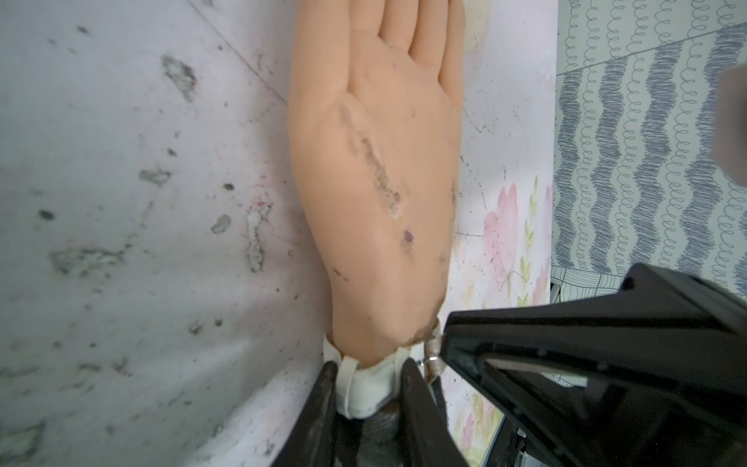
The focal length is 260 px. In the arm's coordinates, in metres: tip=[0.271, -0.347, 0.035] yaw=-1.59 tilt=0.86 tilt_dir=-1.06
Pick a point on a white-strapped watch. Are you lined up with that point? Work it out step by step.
White-strapped watch: at (367, 388)
Where the gripper would land, going straight down: (368, 376)
Offset right in the image ≈ -0.009 m
Offset up in the image ≈ 0.004 m
Image right, in the arm's axes = (cos(yaw), sin(yaw)) = (cos(-1.59), sin(-1.59)) = (-0.019, -1.000)
Image up, in the arm's axes = (-sin(yaw), cos(yaw)) = (1.000, -0.019)
Move = offset right × image right + offset up × image up = -0.009 × (-0.019, -1.000) + 0.004 × (1.000, -0.019) = (0.004, 0.009) m
New position = tip + move = (0.271, -0.347) + (0.004, 0.009) = (0.275, -0.338) m
Distance to move = √(0.004² + 0.009²) = 0.010 m
Lined up (within 0.02 m)? 0.010 < 0.02, so yes
